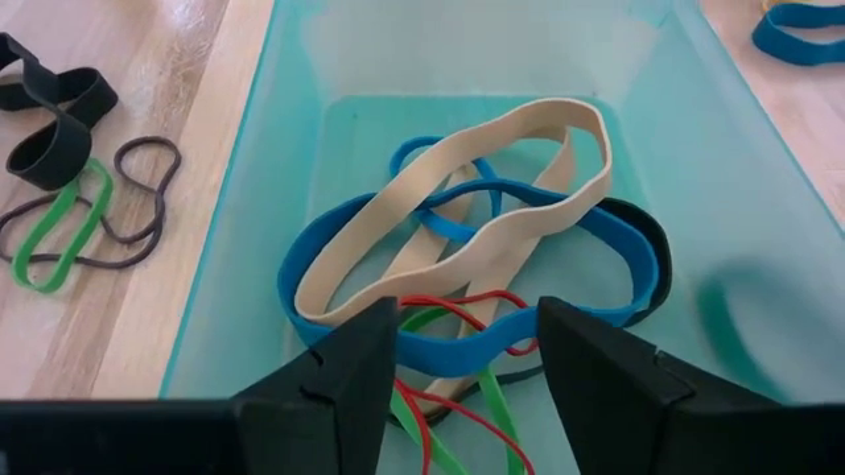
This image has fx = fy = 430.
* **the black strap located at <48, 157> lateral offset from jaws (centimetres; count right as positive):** -18.1
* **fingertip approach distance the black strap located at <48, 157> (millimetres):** 96
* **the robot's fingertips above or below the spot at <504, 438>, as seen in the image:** above
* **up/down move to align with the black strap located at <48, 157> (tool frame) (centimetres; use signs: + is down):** -2.4
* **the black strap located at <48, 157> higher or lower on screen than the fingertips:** higher
